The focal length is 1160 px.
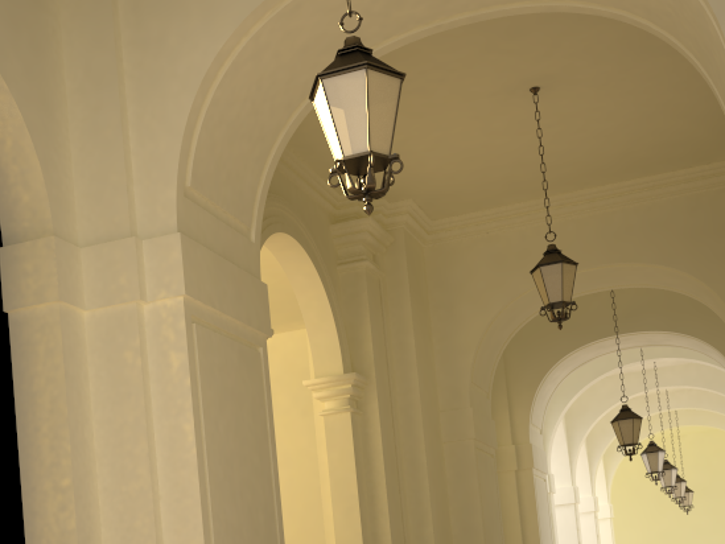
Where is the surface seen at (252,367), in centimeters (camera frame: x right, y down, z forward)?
(-83, 71, 877)

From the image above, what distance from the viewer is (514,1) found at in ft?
29.3

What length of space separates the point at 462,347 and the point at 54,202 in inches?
350

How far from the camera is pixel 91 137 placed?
8266 mm

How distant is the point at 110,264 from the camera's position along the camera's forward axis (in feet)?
26.1

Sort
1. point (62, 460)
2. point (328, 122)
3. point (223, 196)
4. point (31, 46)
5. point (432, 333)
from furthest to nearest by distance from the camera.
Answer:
point (432, 333) → point (223, 196) → point (31, 46) → point (62, 460) → point (328, 122)

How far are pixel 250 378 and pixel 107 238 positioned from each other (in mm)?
1479

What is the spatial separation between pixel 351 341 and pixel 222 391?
21.5ft

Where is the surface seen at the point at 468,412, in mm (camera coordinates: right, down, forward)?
(1439, 1883, 15737)

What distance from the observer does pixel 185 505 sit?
24.6ft

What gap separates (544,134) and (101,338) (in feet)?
24.4

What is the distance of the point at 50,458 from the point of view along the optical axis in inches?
293

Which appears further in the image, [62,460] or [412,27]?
[412,27]

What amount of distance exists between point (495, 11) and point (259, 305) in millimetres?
2737

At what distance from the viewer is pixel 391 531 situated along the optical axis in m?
13.9

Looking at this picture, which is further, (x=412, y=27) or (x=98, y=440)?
(x=412, y=27)

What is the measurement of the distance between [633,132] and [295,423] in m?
9.49

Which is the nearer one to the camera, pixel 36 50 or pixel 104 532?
pixel 104 532

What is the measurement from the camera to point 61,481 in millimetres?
7384

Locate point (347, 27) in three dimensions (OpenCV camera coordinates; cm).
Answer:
(-11, -170, 888)

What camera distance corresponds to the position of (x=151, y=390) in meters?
7.78

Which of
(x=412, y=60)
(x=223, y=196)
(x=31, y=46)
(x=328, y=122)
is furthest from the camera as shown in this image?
(x=412, y=60)

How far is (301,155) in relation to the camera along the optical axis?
13.8 m
